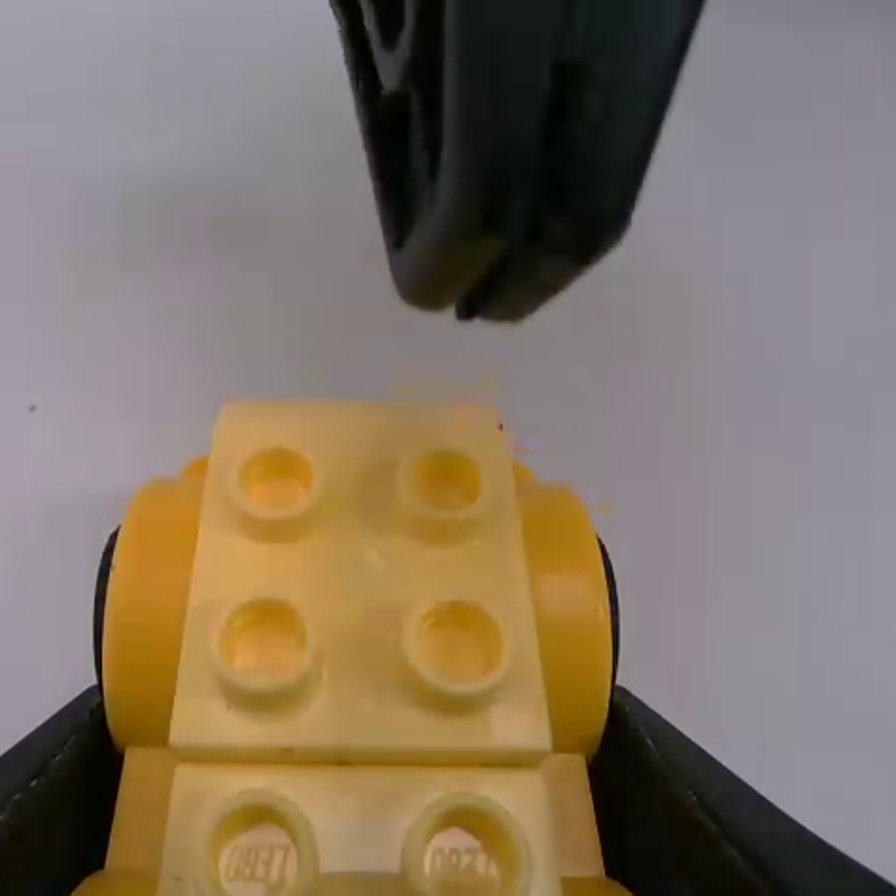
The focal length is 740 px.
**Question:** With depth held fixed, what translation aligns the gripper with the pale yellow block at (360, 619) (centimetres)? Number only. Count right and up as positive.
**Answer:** 0.1, 3.0

